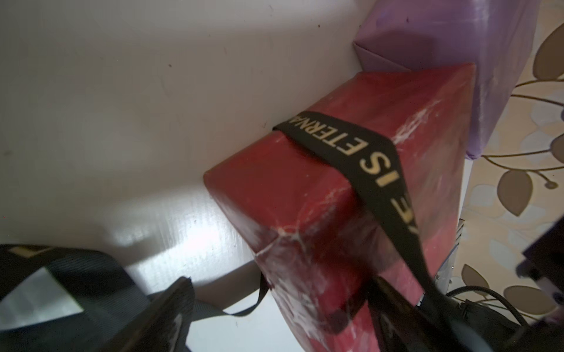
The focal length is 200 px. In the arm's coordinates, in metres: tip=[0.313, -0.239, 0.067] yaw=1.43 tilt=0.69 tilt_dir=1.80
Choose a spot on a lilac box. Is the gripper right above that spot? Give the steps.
Lilac box: pixel (443, 36)
Where the gripper would land: (281, 286)
Error right in the picture: about 0.102 m
Error up in the picture: about 0.117 m
Picture right, in the arm's axes = (cos(yaw), sin(yaw)) = (cos(1.43), sin(1.43)) = (0.140, 0.990)
Picture up, in the arm's axes = (-sin(yaw), cos(yaw)) = (-0.990, 0.140)
Move = error right * picture right + error up * picture up = 0.102 * (0.140, 0.990) + 0.117 * (-0.990, 0.140) = (-0.102, 0.117) m
New position = tip + move = (0.313, -0.239) + (-0.102, 0.117) = (0.211, -0.122) m
Distance to move = sqrt((-0.102)^2 + 0.117^2) = 0.155 m
Lined up (within 0.02 m)? 0.155 >= 0.02, so no
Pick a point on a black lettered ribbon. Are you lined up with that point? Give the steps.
Black lettered ribbon: pixel (359, 149)
Where the gripper would land: (281, 286)
Error right in the picture: about 0.026 m
Error up in the picture: about 0.062 m
Picture right, in the arm's axes = (cos(yaw), sin(yaw)) = (cos(1.43), sin(1.43)) = (0.140, 0.990)
Picture up, in the arm's axes = (-sin(yaw), cos(yaw)) = (-0.990, 0.140)
Move = error right * picture right + error up * picture up = 0.026 * (0.140, 0.990) + 0.062 * (-0.990, 0.140) = (-0.058, 0.034) m
New position = tip + move = (0.313, -0.239) + (-0.058, 0.034) = (0.255, -0.205) m
Distance to move = sqrt((-0.058)^2 + 0.034^2) = 0.067 m
Lined up (within 0.02 m)? 0.067 >= 0.02, so no
